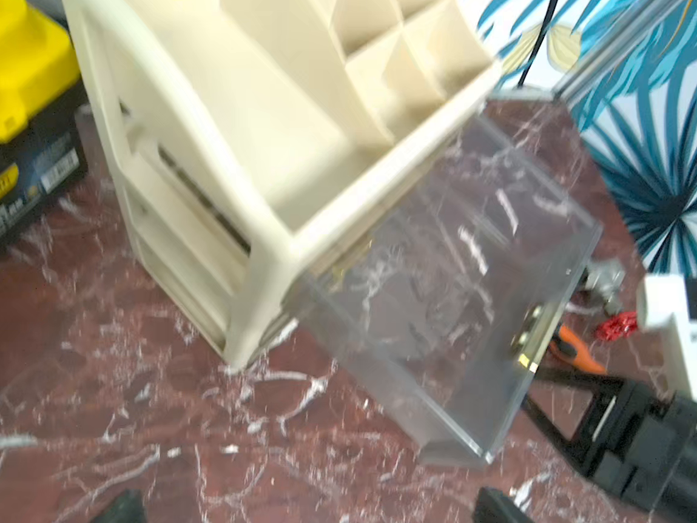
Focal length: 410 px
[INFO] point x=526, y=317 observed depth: 282 millimeters
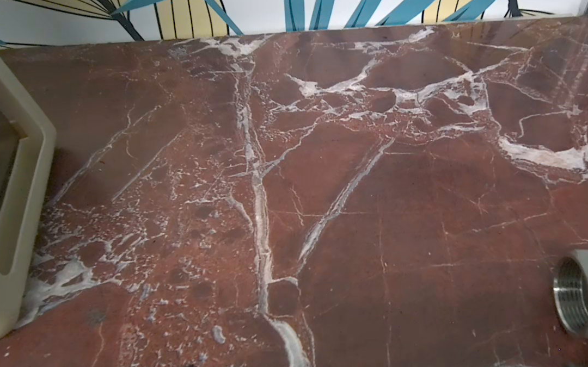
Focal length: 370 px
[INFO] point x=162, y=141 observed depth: 312 millimeters
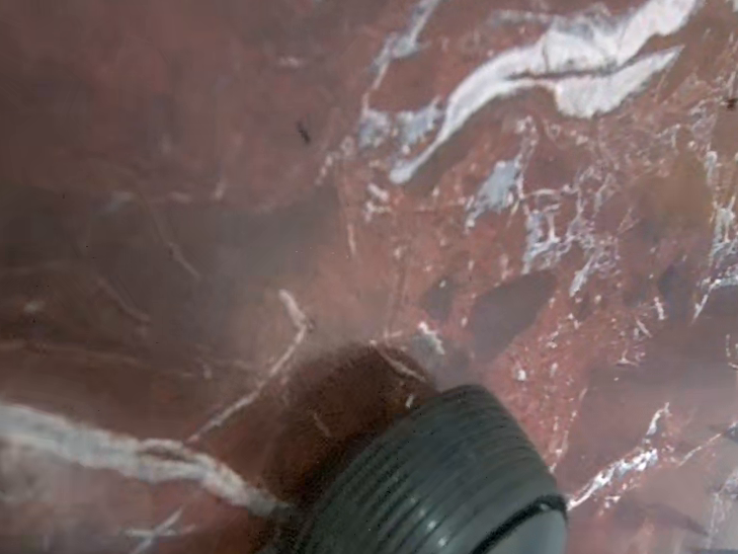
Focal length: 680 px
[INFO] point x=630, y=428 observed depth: 199 millimeters
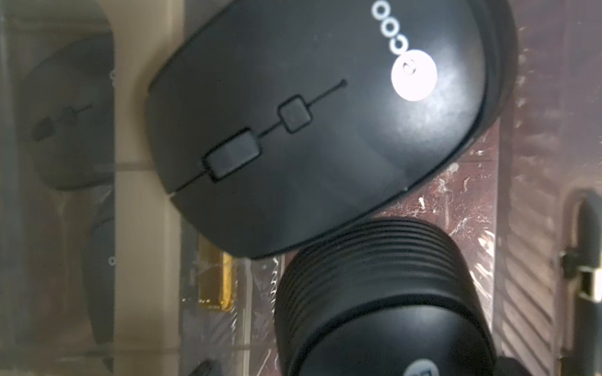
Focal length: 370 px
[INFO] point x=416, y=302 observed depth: 90 millimeters
